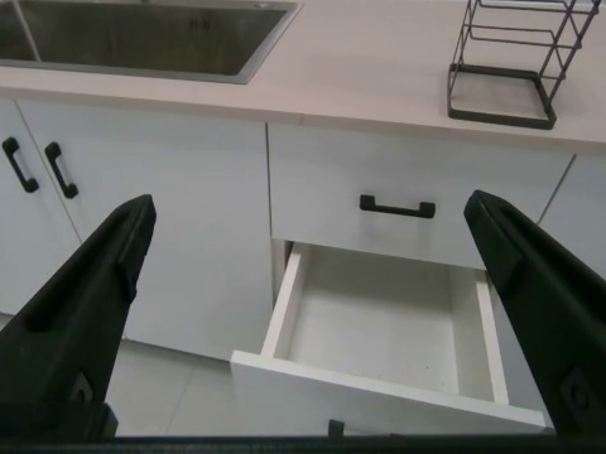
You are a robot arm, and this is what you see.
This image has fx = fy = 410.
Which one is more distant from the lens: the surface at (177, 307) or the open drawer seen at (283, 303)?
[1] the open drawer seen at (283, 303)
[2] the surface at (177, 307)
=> 2
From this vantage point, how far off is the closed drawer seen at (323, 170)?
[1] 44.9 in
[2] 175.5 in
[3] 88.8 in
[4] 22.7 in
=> 4
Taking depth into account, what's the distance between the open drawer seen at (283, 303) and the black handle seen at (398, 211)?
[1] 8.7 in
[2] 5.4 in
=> 1
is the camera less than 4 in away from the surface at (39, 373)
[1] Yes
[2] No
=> 1
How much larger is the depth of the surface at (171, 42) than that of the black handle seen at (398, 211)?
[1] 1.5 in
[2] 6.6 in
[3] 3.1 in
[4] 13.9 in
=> 4
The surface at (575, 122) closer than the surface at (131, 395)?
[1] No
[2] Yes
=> 2
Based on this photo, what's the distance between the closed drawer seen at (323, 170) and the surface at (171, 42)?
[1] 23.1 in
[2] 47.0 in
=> 1
